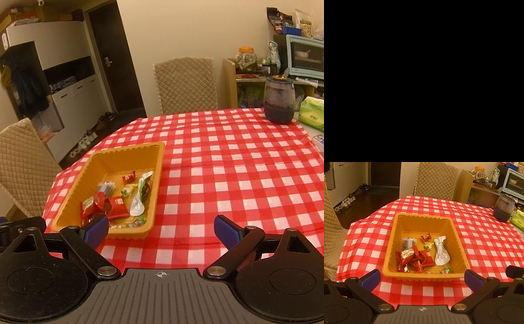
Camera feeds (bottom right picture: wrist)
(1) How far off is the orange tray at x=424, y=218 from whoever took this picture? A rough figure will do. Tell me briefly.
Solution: About 19in.
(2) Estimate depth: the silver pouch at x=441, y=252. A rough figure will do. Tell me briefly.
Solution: Roughly 16in from the viewpoint.
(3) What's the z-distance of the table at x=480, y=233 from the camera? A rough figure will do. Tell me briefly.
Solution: Roughly 22in.
